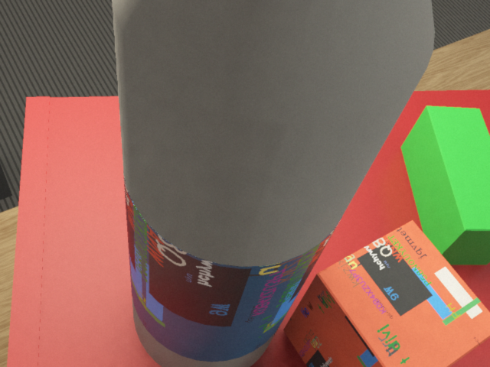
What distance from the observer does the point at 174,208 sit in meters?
0.173

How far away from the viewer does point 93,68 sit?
88.30 inches

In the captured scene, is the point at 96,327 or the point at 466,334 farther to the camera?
the point at 96,327

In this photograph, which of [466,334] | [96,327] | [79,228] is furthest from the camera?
[79,228]

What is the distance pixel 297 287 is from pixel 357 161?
0.097m

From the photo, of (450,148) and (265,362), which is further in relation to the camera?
(450,148)

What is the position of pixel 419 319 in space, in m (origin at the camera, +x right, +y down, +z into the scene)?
(0.083, 0.065, 0.268)

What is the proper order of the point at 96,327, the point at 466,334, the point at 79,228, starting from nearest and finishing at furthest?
the point at 466,334 → the point at 96,327 → the point at 79,228

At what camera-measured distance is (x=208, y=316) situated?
233 mm

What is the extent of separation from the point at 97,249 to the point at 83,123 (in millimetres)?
103

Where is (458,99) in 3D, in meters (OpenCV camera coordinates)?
(0.181, -0.072, 0.477)

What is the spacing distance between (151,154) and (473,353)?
282mm

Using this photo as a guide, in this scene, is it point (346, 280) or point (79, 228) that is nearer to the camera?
point (346, 280)

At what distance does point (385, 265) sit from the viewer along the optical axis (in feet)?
0.923

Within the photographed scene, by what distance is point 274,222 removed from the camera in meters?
0.168

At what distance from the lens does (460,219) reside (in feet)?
1.142

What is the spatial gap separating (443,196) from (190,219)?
245 millimetres

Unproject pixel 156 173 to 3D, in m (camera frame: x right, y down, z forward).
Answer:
(-0.026, -0.003, 0.166)

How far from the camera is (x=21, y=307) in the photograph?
12.92 inches

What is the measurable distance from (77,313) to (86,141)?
0.420ft

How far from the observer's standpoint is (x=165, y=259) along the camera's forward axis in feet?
0.676

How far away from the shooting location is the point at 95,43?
231.8 centimetres

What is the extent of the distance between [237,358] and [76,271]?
119mm
